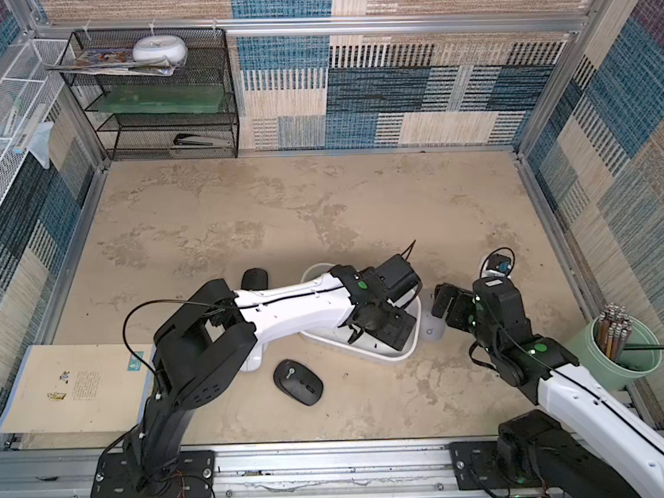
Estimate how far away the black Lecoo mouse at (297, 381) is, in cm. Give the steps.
Actual size ≈ 10.2 cm
Opposite edges: (273, 368), (321, 394)
Size in pixels = √((321 − 273)² + (394 − 368)²) = 55 px
Focal length ≈ 440 px
Depth = focal length × actual size / size in pixels = 440 × 10.2 / 55 = 81.6 cm
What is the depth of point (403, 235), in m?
1.050
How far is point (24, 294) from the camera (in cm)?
91.6
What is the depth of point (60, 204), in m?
1.072
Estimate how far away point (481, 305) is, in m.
0.668
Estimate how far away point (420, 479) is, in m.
0.747
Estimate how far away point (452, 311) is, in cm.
77.3
